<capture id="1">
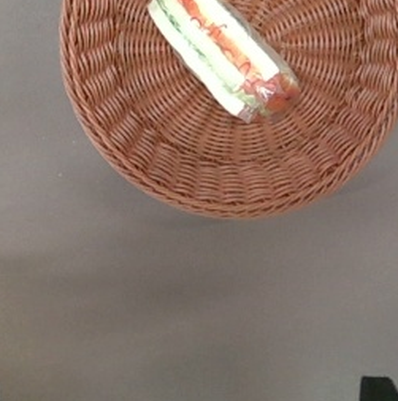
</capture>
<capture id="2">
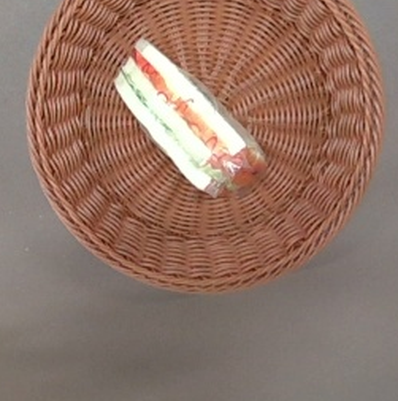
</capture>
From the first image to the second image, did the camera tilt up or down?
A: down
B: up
B
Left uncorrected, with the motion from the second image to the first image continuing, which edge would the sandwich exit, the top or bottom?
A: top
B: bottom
A
